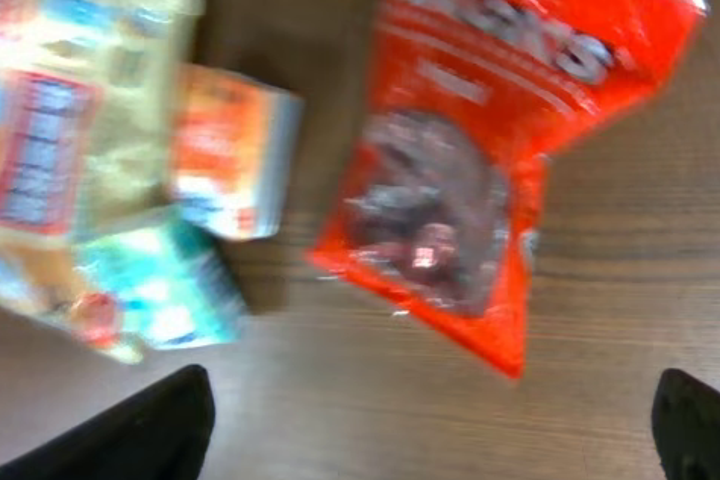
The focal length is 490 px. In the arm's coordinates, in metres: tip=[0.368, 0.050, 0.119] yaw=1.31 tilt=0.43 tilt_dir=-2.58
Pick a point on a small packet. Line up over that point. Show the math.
Small packet: pixel (241, 115)
Spot straight below the gripper: (513, 273)
Offset right in the image ≈ -0.127 m
Offset up in the image ≈ 0.060 m
Image right, in the arm's axes = (cos(yaw), sin(yaw)) = (cos(1.31), sin(1.31)) = (0.258, 0.966)
Image up, in the arm's axes = (-sin(yaw), cos(yaw)) = (-0.966, 0.258)
Move = offset right × image right + offset up × image up = -0.127 × (0.258, 0.966) + 0.060 × (-0.966, 0.258) = (-0.091, -0.107) m
New position = tip + move = (0.368, 0.050) + (-0.091, -0.107) = (0.277, -0.057) m
Length of the move = √((-0.091)² + (-0.107)²) = 0.140 m
Lined up to begin with (within 0.02 m)? 0.140 ≥ 0.02, so no
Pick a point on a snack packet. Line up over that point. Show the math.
Snack packet: pixel (531, 35)
Spot straight below the gripper: (513, 273)
Offset right in the image ≈ 0.004 m
Offset up in the image ≈ 0.084 m
Image right, in the arm's axes = (cos(yaw), sin(yaw)) = (cos(1.31), sin(1.31)) = (0.258, 0.966)
Image up, in the arm's axes = (-sin(yaw), cos(yaw)) = (-0.966, 0.258)
Move = offset right × image right + offset up × image up = 0.004 × (0.258, 0.966) + 0.084 × (-0.966, 0.258) = (-0.080, 0.026) m
New position = tip + move = (0.368, 0.050) + (-0.080, 0.026) = (0.288, 0.076) m
Length of the move = √((-0.080)² + 0.026²) = 0.084 m
Lined up to begin with (within 0.02 m)? 0.084 ≥ 0.02, so no
